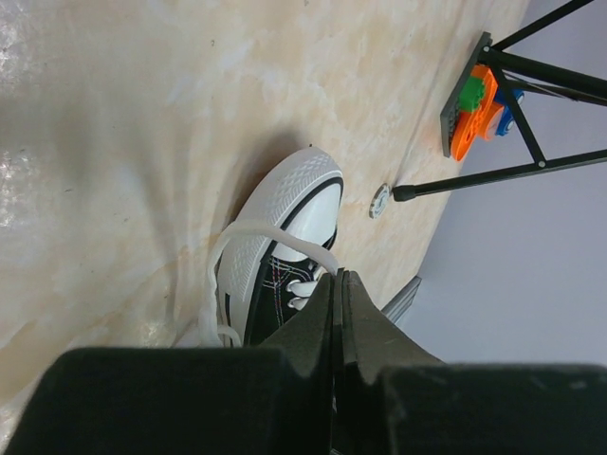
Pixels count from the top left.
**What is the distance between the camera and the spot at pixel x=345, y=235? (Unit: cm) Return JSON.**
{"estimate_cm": 40.2}

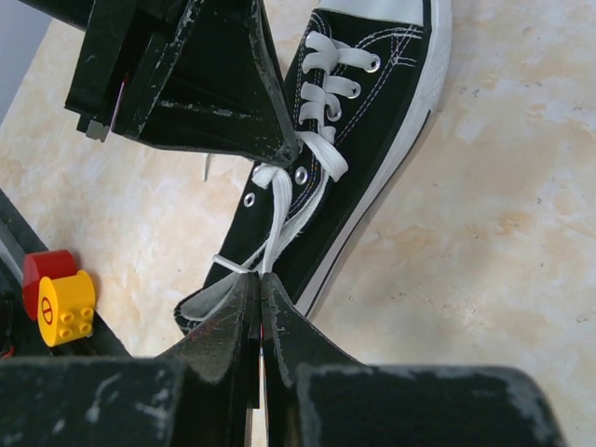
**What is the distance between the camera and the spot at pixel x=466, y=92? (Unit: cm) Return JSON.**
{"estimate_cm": 22.5}

